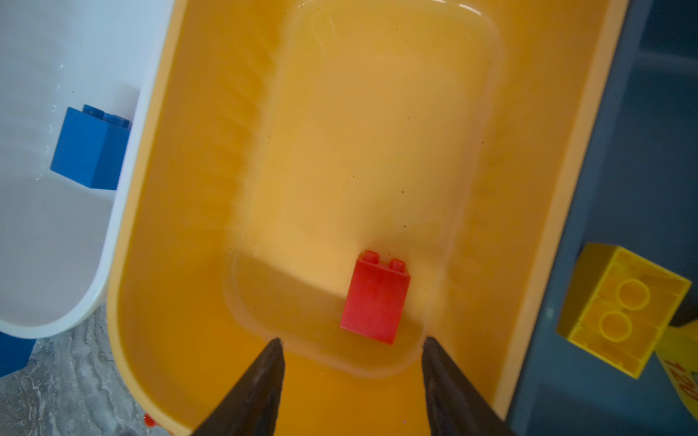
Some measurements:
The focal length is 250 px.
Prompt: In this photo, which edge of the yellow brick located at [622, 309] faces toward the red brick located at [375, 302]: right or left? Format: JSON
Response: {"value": "left"}

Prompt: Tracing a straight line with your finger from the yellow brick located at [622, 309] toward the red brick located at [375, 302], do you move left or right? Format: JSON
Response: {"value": "left"}

